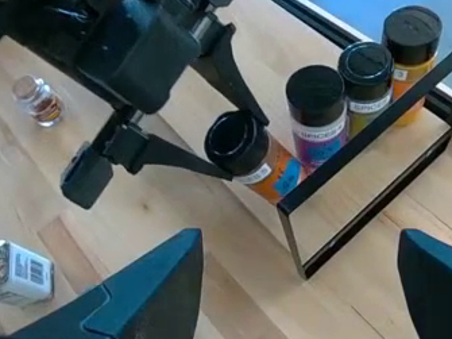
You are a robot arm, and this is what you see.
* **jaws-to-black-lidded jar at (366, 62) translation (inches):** 3 right; 1 up; 10 forward
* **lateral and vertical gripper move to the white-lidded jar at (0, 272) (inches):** 10 left; 6 down
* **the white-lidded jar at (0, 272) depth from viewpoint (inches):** 15
